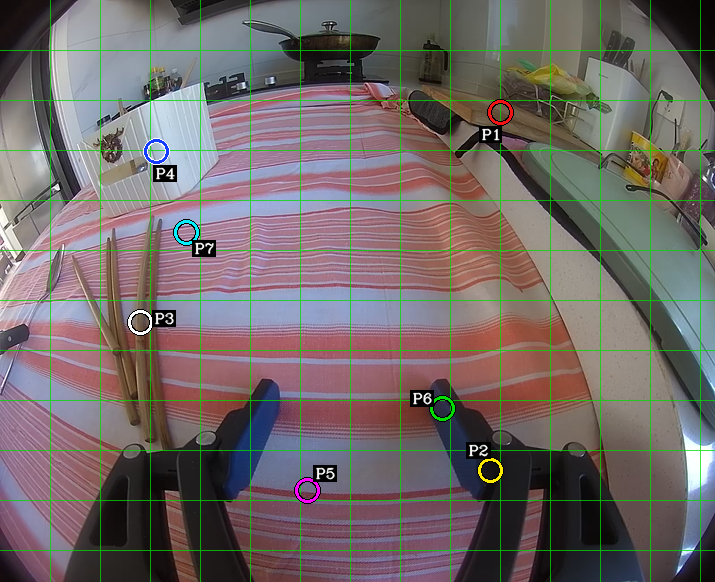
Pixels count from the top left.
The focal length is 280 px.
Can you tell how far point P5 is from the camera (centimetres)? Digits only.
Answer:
9.2
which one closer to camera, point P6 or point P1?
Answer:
point P6
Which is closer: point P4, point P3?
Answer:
point P3
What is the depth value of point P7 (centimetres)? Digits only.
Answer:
20.3
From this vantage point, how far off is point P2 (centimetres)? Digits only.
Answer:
6.1
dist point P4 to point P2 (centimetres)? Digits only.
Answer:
35.0
